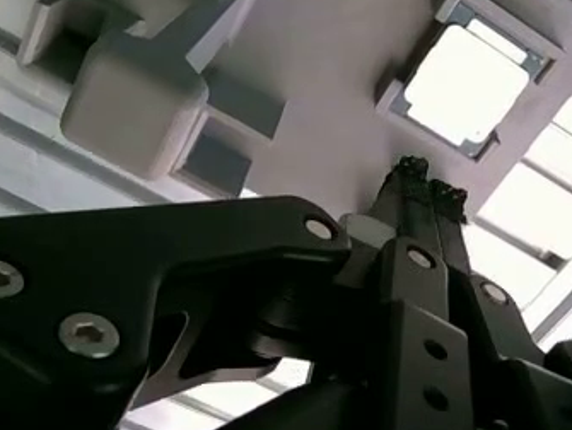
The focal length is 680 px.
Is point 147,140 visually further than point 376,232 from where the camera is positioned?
Yes

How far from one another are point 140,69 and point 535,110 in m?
0.199

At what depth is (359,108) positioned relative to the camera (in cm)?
31.3

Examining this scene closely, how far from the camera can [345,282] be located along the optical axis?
0.113 m

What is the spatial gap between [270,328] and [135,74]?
0.086 meters

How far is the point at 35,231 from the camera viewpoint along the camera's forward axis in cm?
8.8

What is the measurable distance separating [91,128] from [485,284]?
10.7 cm

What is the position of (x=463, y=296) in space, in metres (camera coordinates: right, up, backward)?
(0.033, -0.015, -0.123)

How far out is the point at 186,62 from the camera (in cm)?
18.2

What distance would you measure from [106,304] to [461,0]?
236 millimetres

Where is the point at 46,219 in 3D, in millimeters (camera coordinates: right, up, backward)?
(-30, -1, -91)

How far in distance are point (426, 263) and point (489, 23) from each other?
190 mm

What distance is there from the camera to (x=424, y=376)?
3.30 inches

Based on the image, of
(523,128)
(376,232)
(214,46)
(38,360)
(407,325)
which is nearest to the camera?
(38,360)

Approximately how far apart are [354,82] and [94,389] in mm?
254

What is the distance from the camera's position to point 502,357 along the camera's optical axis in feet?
0.340

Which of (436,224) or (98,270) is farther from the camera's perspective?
(436,224)

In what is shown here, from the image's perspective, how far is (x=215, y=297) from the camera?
0.342ft

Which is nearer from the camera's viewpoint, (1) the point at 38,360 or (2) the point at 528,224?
(1) the point at 38,360

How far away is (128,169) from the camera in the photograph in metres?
0.183

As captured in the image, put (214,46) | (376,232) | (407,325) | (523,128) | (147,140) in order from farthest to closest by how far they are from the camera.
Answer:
(523,128)
(214,46)
(147,140)
(376,232)
(407,325)

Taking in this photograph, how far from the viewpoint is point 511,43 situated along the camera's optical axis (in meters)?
0.279

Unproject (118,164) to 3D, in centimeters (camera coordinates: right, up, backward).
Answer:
(-4.3, 1.3, -18.3)
